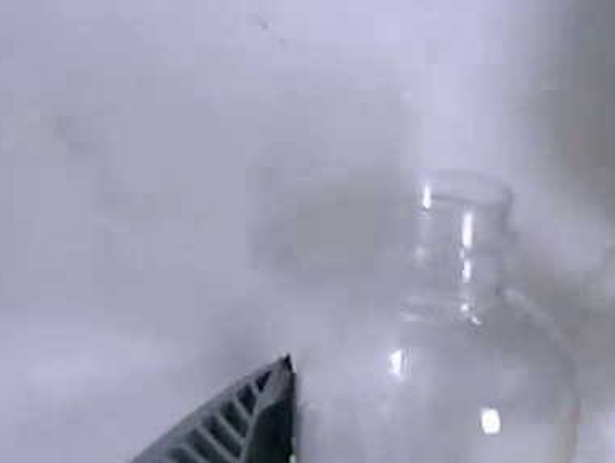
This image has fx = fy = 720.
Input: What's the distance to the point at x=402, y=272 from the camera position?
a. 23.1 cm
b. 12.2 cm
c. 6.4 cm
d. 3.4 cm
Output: b
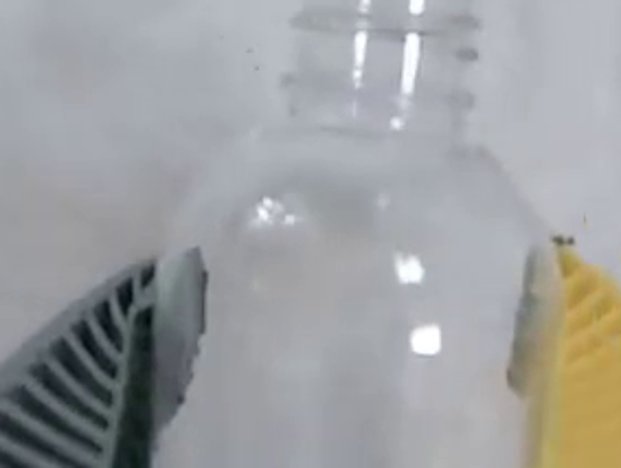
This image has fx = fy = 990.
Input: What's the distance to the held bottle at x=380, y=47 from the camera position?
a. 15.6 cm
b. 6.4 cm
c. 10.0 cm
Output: a
